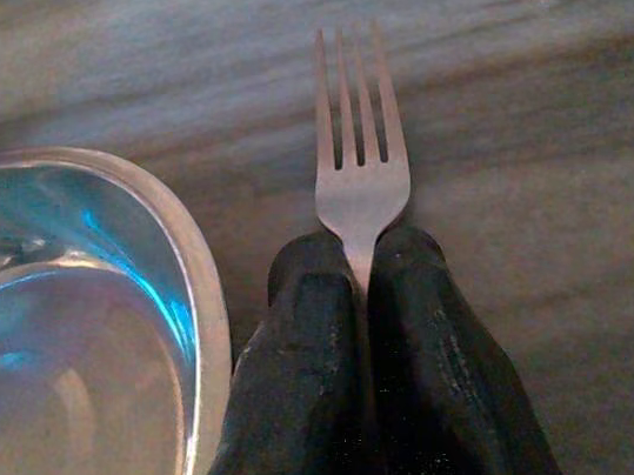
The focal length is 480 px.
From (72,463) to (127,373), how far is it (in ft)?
0.07

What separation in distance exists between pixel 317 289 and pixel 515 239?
5.2 centimetres

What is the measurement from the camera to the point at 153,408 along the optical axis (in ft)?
0.34

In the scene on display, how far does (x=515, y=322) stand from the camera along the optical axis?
91mm

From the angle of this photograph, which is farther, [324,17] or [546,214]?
[324,17]

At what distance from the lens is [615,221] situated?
9.8cm

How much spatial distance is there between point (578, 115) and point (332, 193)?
0.06 m

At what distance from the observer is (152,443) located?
0.10 metres

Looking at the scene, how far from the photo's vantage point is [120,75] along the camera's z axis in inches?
7.49

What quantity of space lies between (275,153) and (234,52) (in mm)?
65

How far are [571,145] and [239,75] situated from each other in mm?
107

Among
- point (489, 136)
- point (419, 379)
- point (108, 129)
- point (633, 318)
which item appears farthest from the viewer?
point (108, 129)

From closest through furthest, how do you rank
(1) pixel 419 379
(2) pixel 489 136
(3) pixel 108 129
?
(1) pixel 419 379
(2) pixel 489 136
(3) pixel 108 129

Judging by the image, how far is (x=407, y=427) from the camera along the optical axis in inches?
2.57

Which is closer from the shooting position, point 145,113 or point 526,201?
point 526,201

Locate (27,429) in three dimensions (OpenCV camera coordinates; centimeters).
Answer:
(-6.8, 4.5, 11.4)

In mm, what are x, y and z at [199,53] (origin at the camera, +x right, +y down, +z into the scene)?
(-45, -71, 182)

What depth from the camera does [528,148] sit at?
11.4 cm

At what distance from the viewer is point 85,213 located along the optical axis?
0.13 meters

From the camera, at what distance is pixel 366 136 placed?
129 mm

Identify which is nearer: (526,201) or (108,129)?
(526,201)

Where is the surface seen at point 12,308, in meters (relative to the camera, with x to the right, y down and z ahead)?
(-0.085, 0.020, 0.134)
